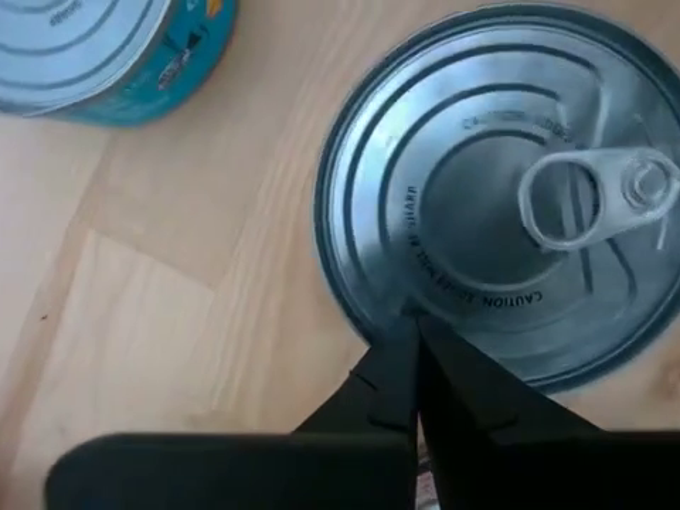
1. Suppose the silver pull-tab tin near (x=519, y=184) gets nudged to the right in the picture; would it end up more centred?
No.
2. If a grasp were aimed at the exact centre of this view, on which side of the teal tin near (x=65, y=51) would the gripper close, left or right?
Right.
